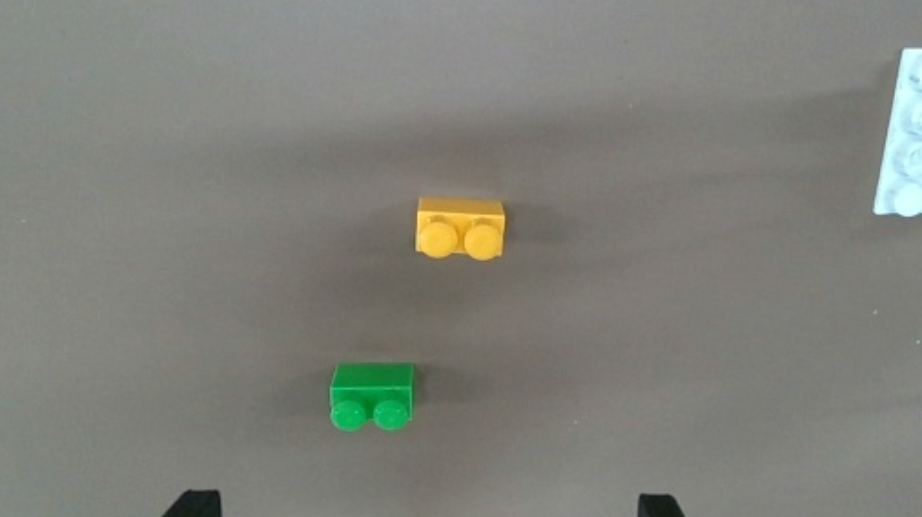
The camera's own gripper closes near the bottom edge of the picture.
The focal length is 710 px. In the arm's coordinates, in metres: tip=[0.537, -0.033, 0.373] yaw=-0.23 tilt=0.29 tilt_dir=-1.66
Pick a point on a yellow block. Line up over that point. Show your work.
Yellow block: at (454, 226)
Spot straight below the gripper: (441, 140)
Gap right in the image ≈ 0.008 m
Gap up in the image ≈ -0.053 m
Image right, in the arm's axes = (cos(yaw), sin(yaw)) = (cos(-0.23), sin(-0.23)) = (0.974, -0.228)
Image up, in the arm's axes = (-sin(yaw), cos(yaw)) = (0.228, 0.974)
Move = gap right · image right + gap up · image up = 0.008 · (0.974, -0.228) + (-0.053) · (0.228, 0.974) = (-0.004, -0.053) m
New position = tip + move = (0.537, -0.033) + (-0.004, -0.053) = (0.533, -0.086) m
Distance to move = √((-0.004)² + (-0.053)²) = 0.053 m
Lined up before moving (within 0.02 m)? 0.053 ≥ 0.02, so no
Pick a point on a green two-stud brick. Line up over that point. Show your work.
Green two-stud brick: at (368, 392)
Spot straight below the gripper: (441, 140)
Gap right in the image ≈ -0.061 m
Gap up in the image ≈ -0.186 m
Image right, in the arm's axes = (cos(yaw), sin(yaw)) = (cos(-0.23), sin(-0.23)) = (0.974, -0.228)
Image up, in the arm's axes = (-sin(yaw), cos(yaw)) = (0.228, 0.974)
Move = gap right · image right + gap up · image up = -0.061 · (0.974, -0.228) + (-0.186) · (0.228, 0.974) = (-0.102, -0.167) m
New position = tip + move = (0.537, -0.033) + (-0.102, -0.167) = (0.435, -0.200) m
Distance to move = √((-0.102)² + (-0.167)²) = 0.196 m
Lined up before moving (within 0.02 m)? 0.196 ≥ 0.02, so no
